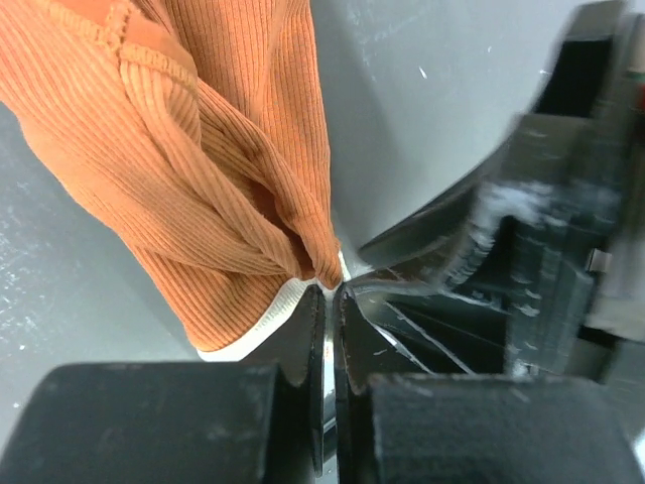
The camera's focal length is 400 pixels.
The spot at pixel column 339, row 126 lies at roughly 15.5 centimetres from the camera.
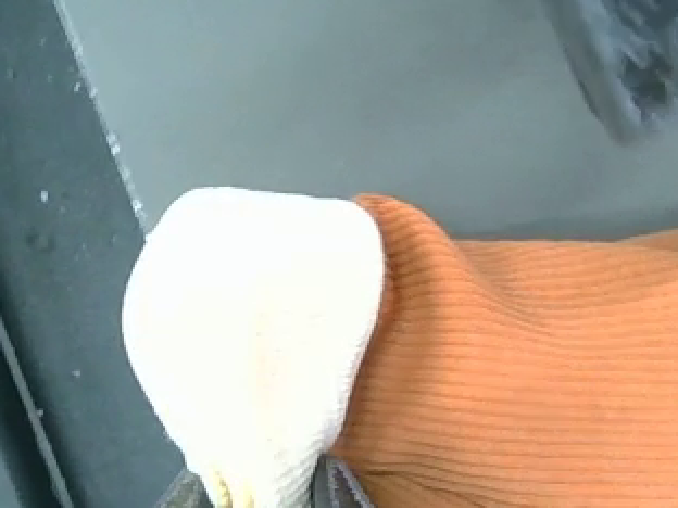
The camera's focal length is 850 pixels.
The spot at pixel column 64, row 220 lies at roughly 17.5 centimetres from the camera.
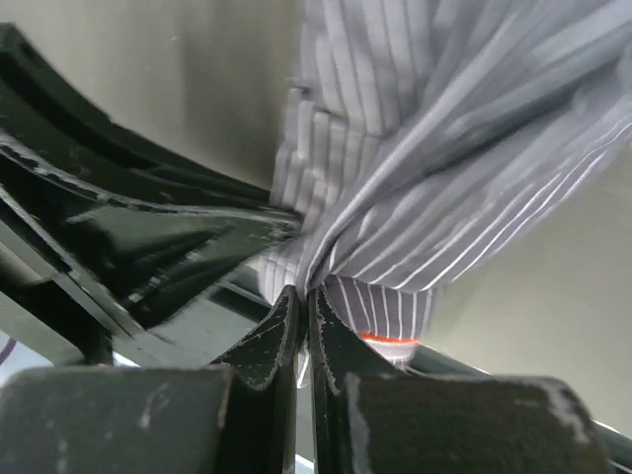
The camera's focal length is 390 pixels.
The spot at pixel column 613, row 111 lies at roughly 10.5 centimetres from the camera.
